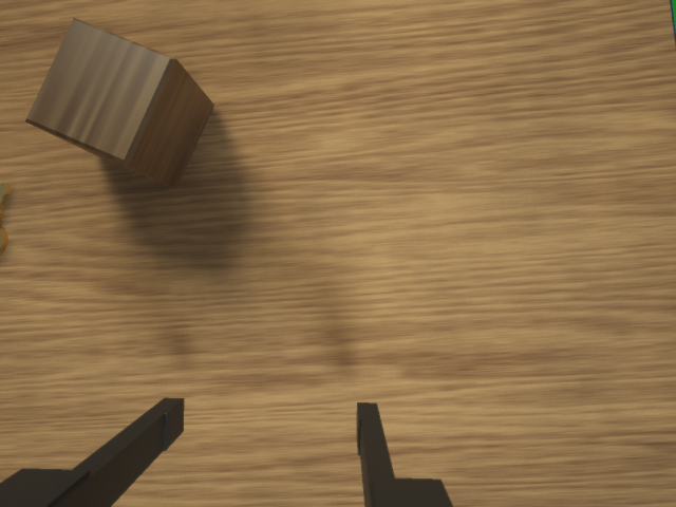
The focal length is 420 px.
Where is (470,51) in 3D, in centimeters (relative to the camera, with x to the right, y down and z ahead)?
(6.5, -10.0, 20.5)

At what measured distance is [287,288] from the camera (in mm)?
202

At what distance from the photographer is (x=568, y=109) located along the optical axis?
0.201 meters

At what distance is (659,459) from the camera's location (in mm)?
188

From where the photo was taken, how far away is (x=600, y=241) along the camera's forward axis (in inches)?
7.72

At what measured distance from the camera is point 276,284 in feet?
0.665

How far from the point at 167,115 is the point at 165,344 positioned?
0.352ft

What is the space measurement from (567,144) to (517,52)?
51 mm

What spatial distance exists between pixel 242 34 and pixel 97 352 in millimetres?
175

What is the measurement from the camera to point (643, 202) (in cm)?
19.6

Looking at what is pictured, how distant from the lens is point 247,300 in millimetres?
203

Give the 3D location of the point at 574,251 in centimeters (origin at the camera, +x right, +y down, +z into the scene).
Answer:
(11.1, -0.1, 19.6)

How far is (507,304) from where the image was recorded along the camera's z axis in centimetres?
19.6
